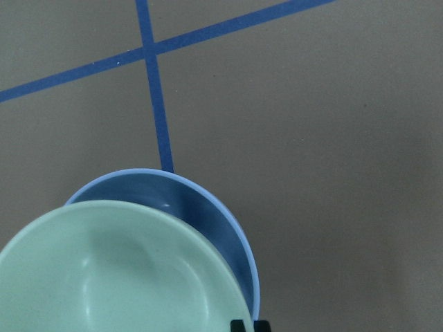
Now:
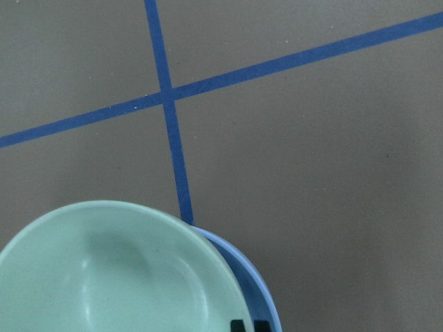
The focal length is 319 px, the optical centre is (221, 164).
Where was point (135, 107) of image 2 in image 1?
[118, 62]
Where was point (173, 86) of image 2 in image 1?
[155, 41]
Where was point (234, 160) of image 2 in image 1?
[214, 114]
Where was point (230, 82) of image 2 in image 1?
[211, 35]
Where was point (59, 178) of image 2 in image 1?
[43, 135]
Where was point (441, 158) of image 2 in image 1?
[419, 107]
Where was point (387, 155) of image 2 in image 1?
[366, 105]
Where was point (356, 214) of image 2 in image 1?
[334, 165]
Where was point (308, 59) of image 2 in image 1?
[289, 10]
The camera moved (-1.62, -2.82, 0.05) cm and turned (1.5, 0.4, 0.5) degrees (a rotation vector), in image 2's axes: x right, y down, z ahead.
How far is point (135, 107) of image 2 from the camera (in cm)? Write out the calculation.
Same point in image 1: (118, 62)
Lens distortion: small
Corrected for the turn = (118, 62) rotated by (-1.5, -0.4, -0.5) degrees = (116, 72)
Disparity in y = 72 - 107 = -35 px
Pixels from centre = 72 - 164 = -92 px
Depth = (focal length × move down - pixels from centre × move ahead) / disparity = (319 × (-2.82) - (-92) × 0.05) / (-35) = (-899.58 - (-4.6)) / (-35) = -894.98 / (-35) = 25.6 cm
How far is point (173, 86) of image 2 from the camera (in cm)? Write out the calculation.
Same point in image 1: (155, 41)
Lens distortion: small
Corrected for the turn = (155, 41) rotated by (-1.5, -0.4, -0.5) degrees = (152, 51)
Disparity in y = 51 - 86 = -35 px
Pixels from centre = 51 - 164 = -113 px
Depth = (focal length × move down - pixels from centre × move ahead) / disparity = (319 × (-2.82) - (-113) × 0.05) / (-35) = (-899.58 - (-5.65)) / (-35) = -893.93 / (-35) = 25.5 cm
